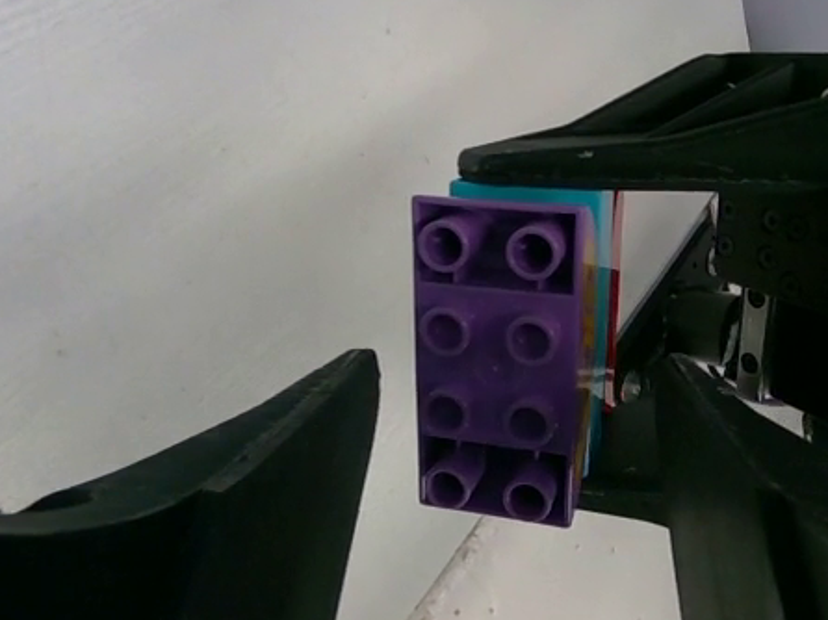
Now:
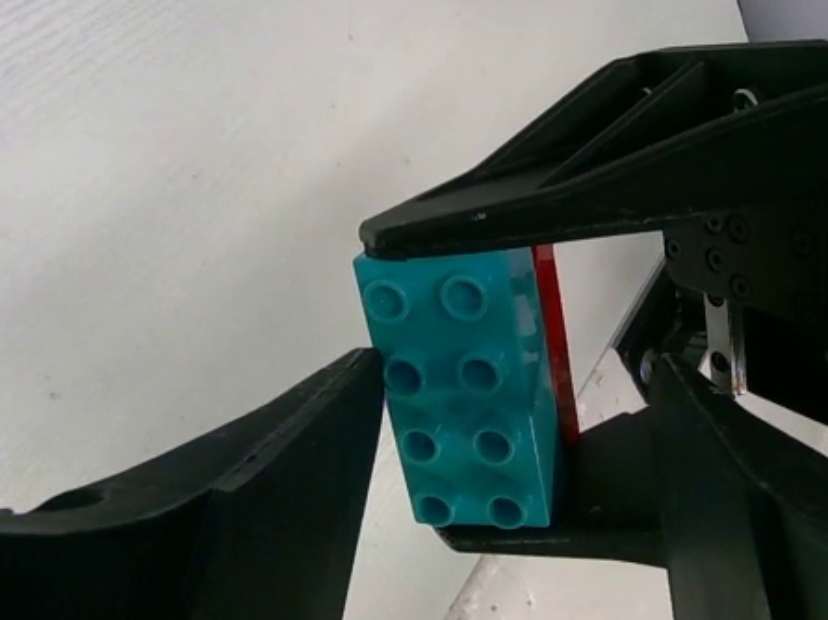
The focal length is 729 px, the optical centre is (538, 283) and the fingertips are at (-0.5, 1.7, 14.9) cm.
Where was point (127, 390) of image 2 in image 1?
[133, 357]
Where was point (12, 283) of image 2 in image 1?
[34, 235]
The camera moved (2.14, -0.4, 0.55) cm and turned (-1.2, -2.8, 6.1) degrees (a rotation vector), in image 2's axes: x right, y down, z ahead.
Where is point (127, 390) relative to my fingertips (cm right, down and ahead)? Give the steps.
Match in image 1: (133, 357)
Lens distortion: small
With the camera's turn undone = (133, 357) rotated by (1.2, 2.8, -6.1) degrees = (188, 380)
Parallax in x = 188 - 127 = 61 px
Pixels from centre = 188 - 538 = -350 px
Depth = (focal length * move right - pixels from centre * move ahead) / parallax = (729 * 2.14 - (-350) * 0.55) / 61 = (1560.06 - (-192.5)) / 61 = 1752.56 / 61 = 28.7 cm
Right of the camera ~ -16.4 cm
Down from the camera ~ 4.3 cm
Offset = (right, down, depth) - fingertips = (-16.4, 4.3, 28.7) - (-0.5, 1.7, 14.9) = (-15.9, 2.6, 13.8) cm
Between the fingers? no
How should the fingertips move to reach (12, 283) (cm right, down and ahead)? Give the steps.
Match in image 1: (34, 235)
Lens distortion: small
With the camera's turn undone = (34, 235) rotated by (1.2, 2.8, -6.1) degrees = (82, 272)
Parallax in x = 82 - 12 = 70 px
Pixels from centre = 82 - 538 = -456 px
Depth = (focal length * move right - pixels from centre * move ahead) / parallax = (729 * 2.14 - (-456) * 0.55) / 70 = (1560.06 - (-250.8)) / 70 = 1810.86 / 70 = 25.9 cm
Right of the camera ~ -19.0 cm
Down from the camera ~ 0.0 cm
Offset = (right, down, depth) - fingertips = (-19.0, 0.0, 25.9) - (-0.5, 1.7, 14.9) = (-18.5, -1.7, 11.0) cm
Between the fingers? no
